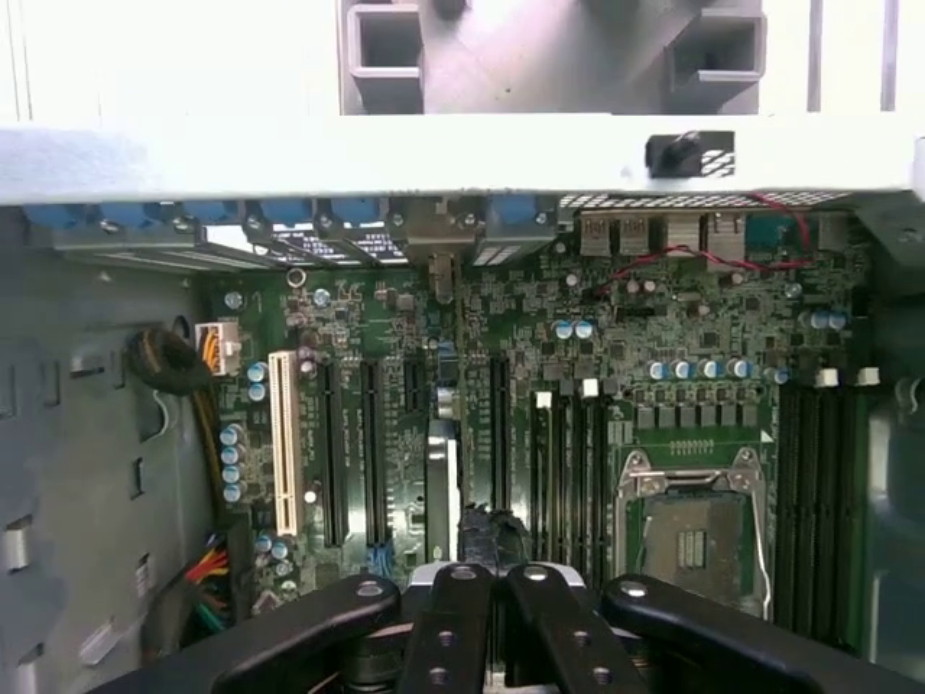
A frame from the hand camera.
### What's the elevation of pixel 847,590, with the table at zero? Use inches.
0.0

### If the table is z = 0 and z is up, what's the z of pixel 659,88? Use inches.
0.0

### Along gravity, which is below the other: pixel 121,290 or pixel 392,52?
pixel 392,52

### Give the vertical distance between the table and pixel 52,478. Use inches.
4.2

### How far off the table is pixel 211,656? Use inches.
7.9

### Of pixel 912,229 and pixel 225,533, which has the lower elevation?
pixel 225,533

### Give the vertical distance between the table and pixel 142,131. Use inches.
6.4

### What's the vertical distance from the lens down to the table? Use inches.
11.1

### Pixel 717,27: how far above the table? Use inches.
1.4

